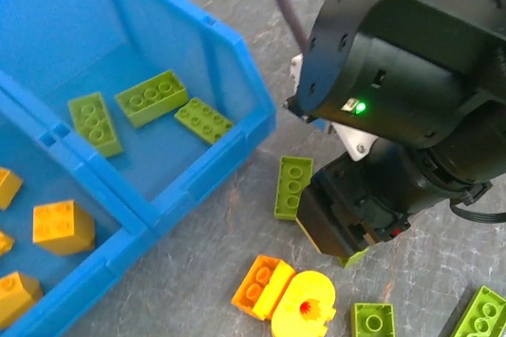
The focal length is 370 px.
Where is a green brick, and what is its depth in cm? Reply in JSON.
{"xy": [479, 328], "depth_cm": 31.9}
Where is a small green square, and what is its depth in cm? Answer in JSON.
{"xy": [372, 319], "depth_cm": 31.1}
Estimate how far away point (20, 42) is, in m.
0.34
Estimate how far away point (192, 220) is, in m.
0.35
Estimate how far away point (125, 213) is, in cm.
27.2
